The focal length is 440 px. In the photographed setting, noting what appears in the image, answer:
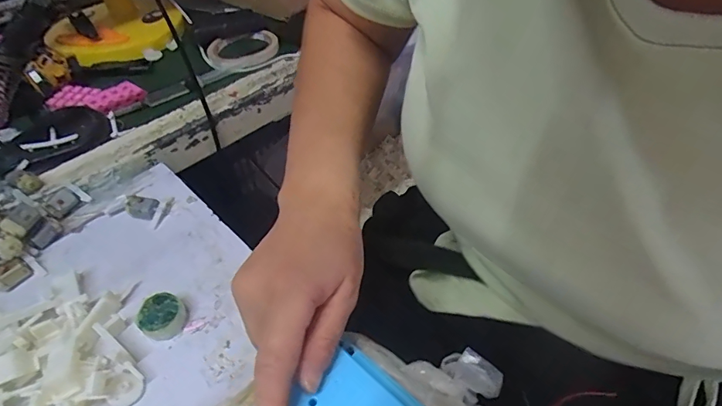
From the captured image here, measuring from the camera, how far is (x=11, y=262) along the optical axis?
1.206ft

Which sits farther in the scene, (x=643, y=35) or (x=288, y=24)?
(x=288, y=24)

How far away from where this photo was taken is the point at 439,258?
15.20 inches

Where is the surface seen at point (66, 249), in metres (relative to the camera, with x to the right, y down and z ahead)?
(-0.266, 0.042, 0.396)

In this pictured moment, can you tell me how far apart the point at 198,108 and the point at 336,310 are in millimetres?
361

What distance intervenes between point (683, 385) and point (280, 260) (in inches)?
11.88

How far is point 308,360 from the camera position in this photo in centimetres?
23.1

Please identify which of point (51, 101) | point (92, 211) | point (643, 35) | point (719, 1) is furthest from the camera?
point (51, 101)

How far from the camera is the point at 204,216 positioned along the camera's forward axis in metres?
0.41

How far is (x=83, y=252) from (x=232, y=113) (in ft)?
0.72

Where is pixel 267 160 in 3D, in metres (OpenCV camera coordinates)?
(-0.192, -0.088, 0.911)

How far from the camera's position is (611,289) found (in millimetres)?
220

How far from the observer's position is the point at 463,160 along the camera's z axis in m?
0.25

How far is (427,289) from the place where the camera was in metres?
0.38

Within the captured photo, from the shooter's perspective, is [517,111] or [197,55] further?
[197,55]

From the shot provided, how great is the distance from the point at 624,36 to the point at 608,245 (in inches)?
3.65

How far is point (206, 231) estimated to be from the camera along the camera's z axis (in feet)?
1.31

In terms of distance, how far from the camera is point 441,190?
0.898 ft

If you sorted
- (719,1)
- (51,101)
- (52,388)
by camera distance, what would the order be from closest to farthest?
1. (719,1)
2. (52,388)
3. (51,101)

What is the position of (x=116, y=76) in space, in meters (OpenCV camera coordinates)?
(-0.333, -0.173, 0.605)

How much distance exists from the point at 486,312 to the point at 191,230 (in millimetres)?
269

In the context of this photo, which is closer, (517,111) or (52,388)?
(517,111)

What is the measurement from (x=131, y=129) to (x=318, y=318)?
38.1cm
